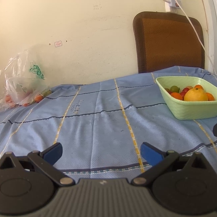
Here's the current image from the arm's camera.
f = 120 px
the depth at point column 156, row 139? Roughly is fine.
20 cm
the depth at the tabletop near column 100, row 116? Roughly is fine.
29 cm
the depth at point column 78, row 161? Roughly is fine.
19 cm
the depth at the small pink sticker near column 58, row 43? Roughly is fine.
45 cm
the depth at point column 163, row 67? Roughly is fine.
50 cm
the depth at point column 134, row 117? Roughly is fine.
27 cm
